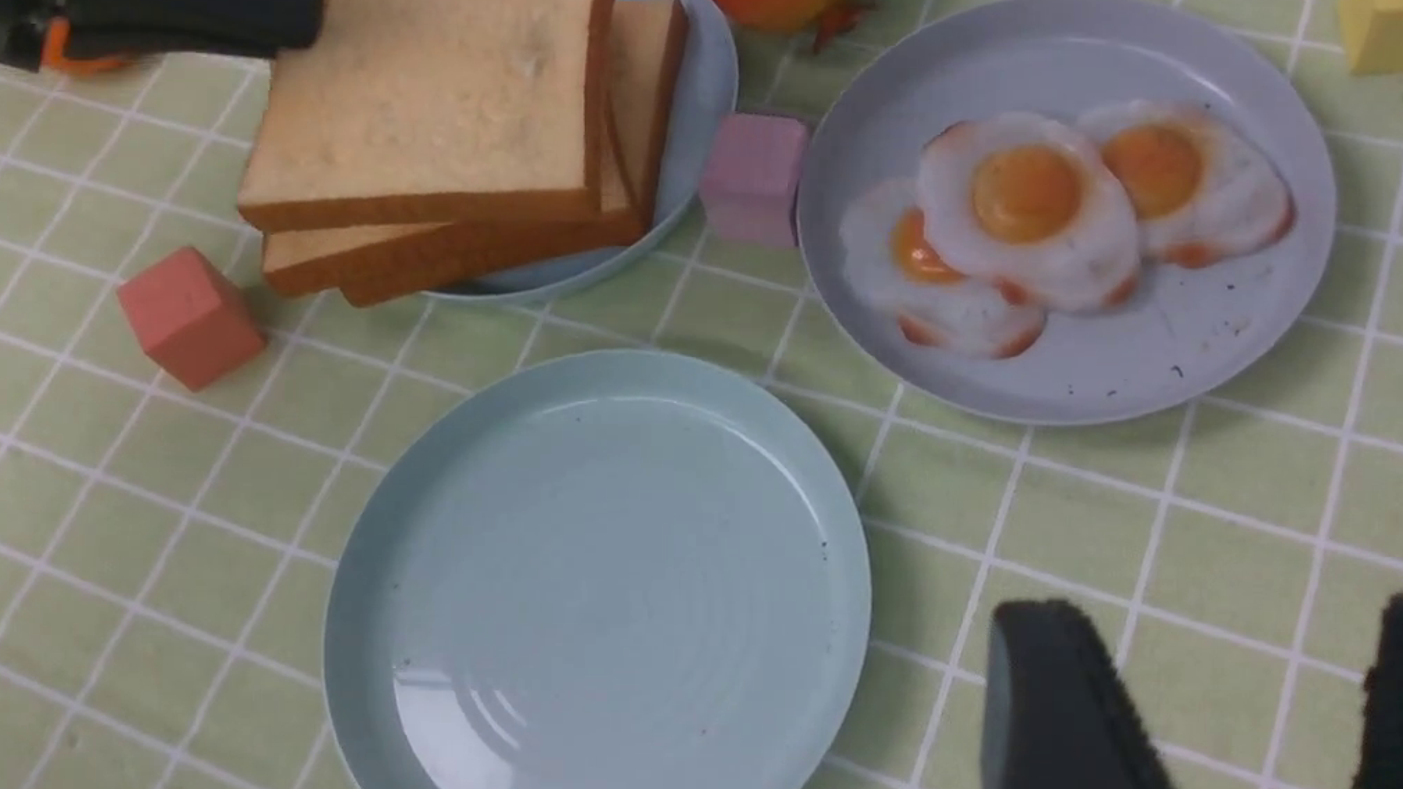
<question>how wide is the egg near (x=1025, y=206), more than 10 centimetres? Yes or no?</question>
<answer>No</answer>
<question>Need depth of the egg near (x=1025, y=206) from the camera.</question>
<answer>45.3 centimetres</answer>
